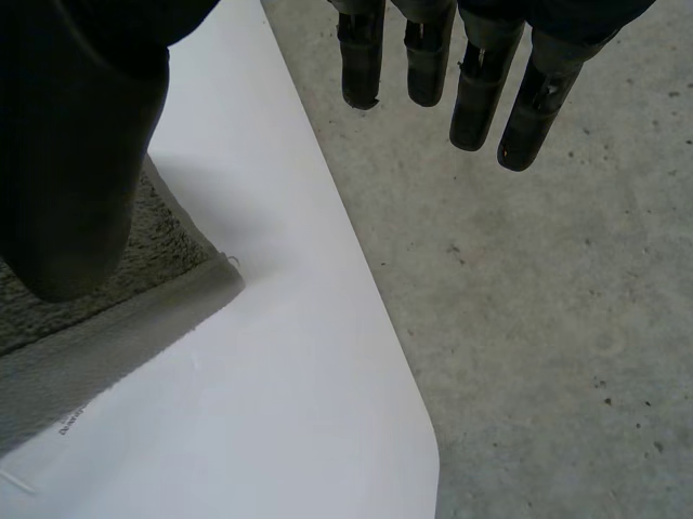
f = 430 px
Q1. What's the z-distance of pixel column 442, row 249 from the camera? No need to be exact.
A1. 52 centimeters

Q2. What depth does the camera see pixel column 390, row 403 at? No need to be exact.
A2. 42 centimeters

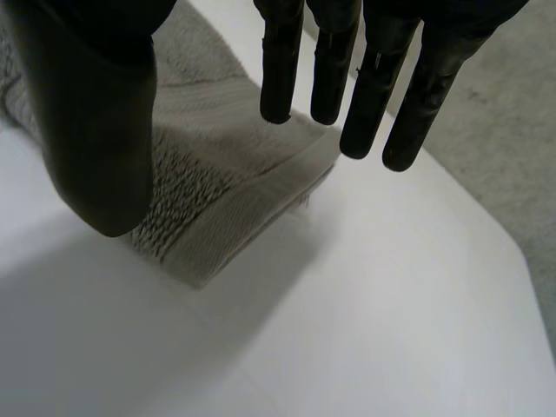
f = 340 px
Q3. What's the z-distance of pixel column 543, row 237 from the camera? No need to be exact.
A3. 55 centimeters

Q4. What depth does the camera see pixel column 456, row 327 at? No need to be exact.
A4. 25 centimeters

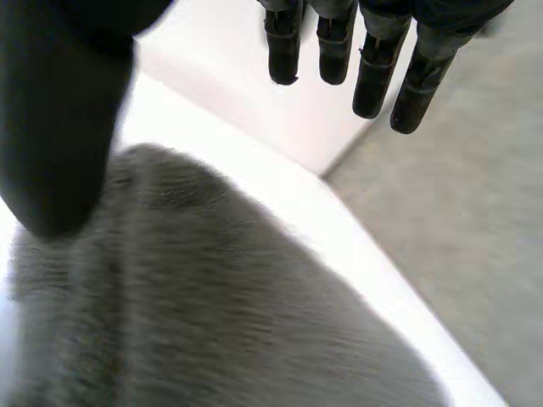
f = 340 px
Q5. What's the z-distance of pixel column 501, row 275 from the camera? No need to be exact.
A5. 54 centimeters

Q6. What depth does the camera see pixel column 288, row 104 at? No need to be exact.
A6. 72 centimeters

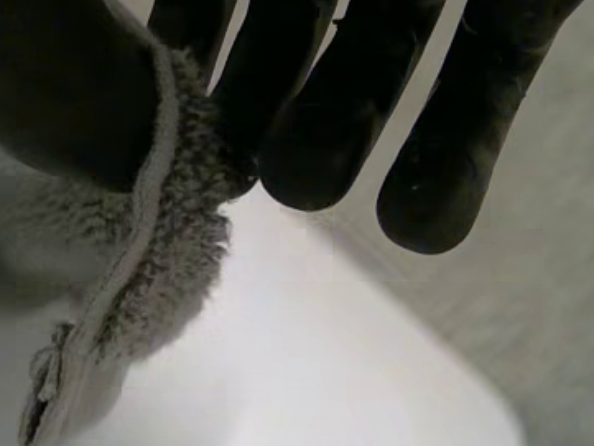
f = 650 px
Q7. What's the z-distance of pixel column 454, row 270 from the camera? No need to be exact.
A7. 67 centimeters

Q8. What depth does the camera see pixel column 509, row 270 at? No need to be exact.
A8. 66 centimeters

